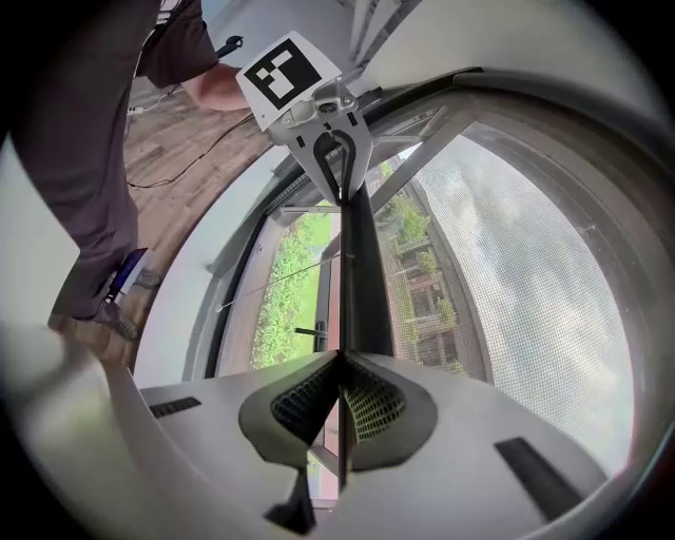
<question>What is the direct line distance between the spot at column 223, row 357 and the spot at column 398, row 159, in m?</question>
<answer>About 0.742 meters apart.</answer>
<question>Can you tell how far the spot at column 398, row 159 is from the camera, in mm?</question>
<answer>403 millimeters.</answer>
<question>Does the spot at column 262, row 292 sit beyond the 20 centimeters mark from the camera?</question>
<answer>Yes.</answer>
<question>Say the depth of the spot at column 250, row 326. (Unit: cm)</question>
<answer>Roughly 44.9 centimeters from the viewpoint.</answer>
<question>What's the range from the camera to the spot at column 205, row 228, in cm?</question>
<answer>Depth: 105.3 centimeters.</answer>
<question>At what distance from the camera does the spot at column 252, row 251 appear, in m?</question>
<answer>Roughly 0.498 meters from the viewpoint.</answer>
